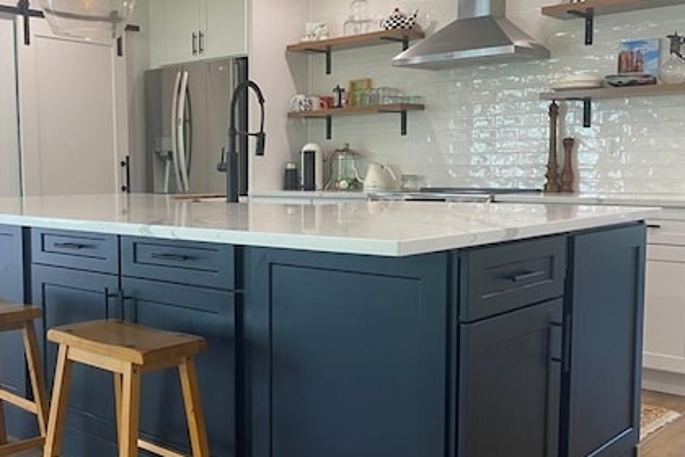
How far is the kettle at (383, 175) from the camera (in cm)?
503.1
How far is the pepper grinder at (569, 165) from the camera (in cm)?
444.9
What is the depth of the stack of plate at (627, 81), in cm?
398.4
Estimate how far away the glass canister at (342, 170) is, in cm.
550.8
